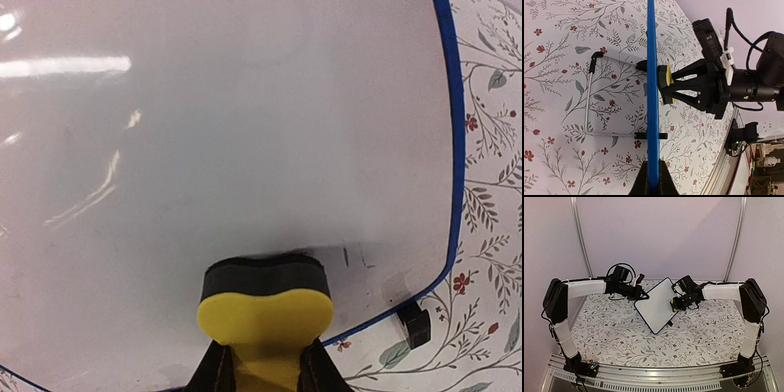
* **farther from lens, the whiteboard at (245, 122) or point (477, 156):** point (477, 156)
* **Distance (the yellow sponge eraser at (265, 306), the whiteboard at (245, 122)) (inches):** 2
* **distance camera to the yellow sponge eraser at (265, 306) (inches):** 3
* **nearer item, point (419, 283) vs point (438, 304):** point (419, 283)
* **point (404, 313) camera depth (inches):** 5
